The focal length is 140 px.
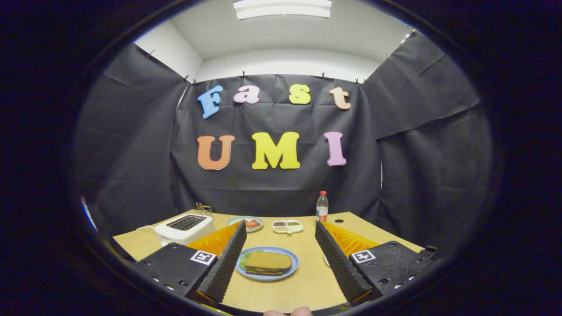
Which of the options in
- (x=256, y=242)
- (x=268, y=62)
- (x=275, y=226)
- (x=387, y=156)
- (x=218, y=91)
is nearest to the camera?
(x=256, y=242)

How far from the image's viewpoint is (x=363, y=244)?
0.256ft

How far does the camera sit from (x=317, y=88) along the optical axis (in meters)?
1.081

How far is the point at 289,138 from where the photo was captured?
1.030m

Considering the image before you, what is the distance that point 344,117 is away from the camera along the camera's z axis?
3.426 ft

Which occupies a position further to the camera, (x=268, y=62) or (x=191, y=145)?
(x=268, y=62)

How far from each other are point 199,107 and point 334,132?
1172 millimetres

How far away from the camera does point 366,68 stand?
1133mm

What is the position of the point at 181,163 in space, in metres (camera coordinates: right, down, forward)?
(-0.786, 0.024, 0.861)

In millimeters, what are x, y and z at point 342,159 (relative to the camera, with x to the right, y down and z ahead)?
(439, -10, 1015)

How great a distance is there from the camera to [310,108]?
106.5 cm

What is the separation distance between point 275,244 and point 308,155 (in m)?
0.730

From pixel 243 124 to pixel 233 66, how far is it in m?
0.895

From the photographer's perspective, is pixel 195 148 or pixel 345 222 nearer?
pixel 345 222

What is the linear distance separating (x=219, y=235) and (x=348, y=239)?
113 mm

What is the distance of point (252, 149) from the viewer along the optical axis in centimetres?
100.4

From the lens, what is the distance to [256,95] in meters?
1.039

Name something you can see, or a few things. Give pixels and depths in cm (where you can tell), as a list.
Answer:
- blue plate (292, 269)
- red cap (323, 193): 66.4 cm
- brown bread slice (268, 261): 31.6 cm
- white toaster (185, 228): 26.6 cm
